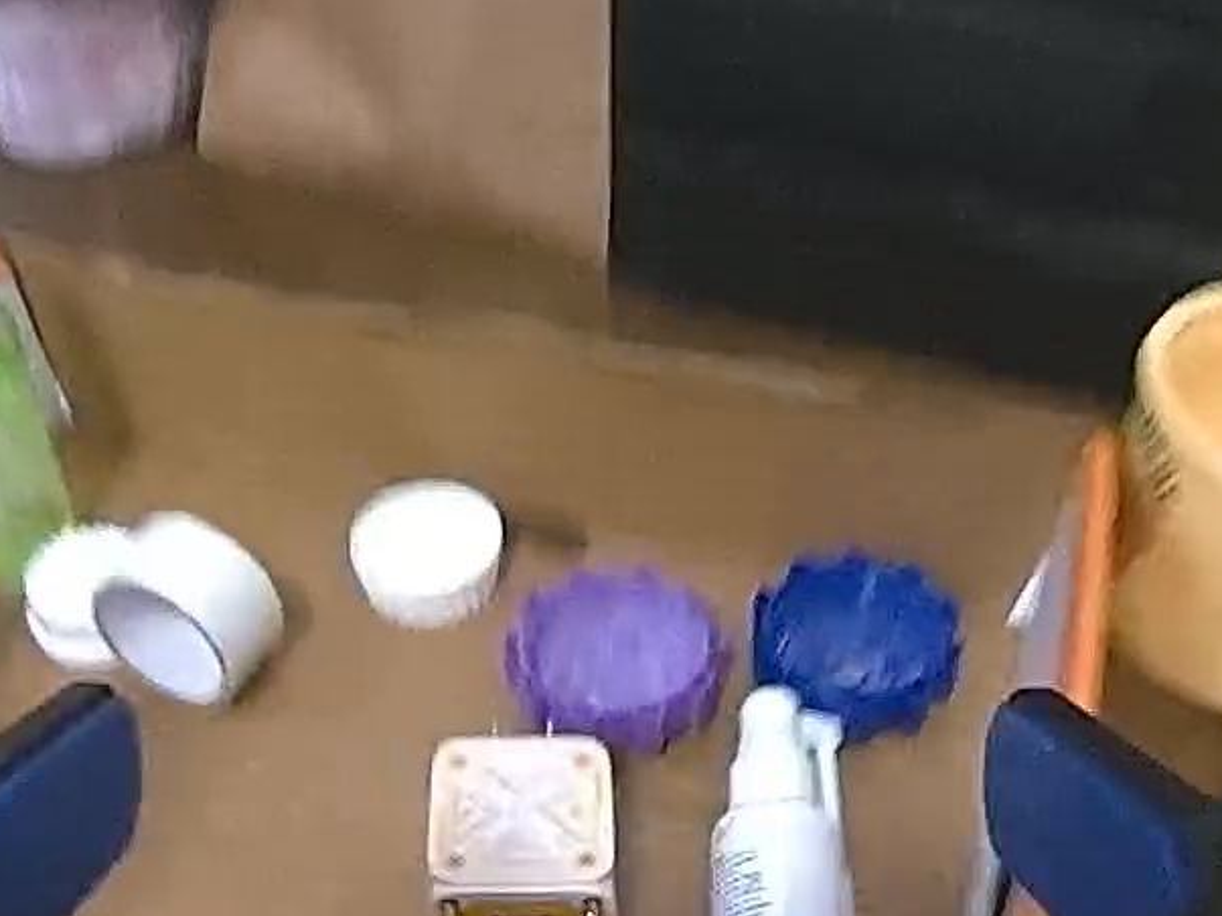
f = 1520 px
**left or right: which way does the white tape roll go to reach the purple lid at x=617, y=655? Return JSON.**
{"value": "right"}

**Looking at the picture, would you say the small white spray bottle is left or right of the white charger cube at x=525, y=848? Return JSON.**
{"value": "right"}

**The purple lid at x=617, y=655 is fixed in place; which horizontal direction should the white cap at x=428, y=554 be shifted to reach it? Return JSON.**
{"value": "right"}

**To bring the shallow cardboard box at x=302, y=837 to the blue lid at x=860, y=645, is the motion to the right or to the left in the image? Return JSON.**
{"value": "right"}

**With fingers that open to 9 cm, is the blue lid at x=860, y=645 too wide for the gripper to close around it? Return JSON.**
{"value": false}

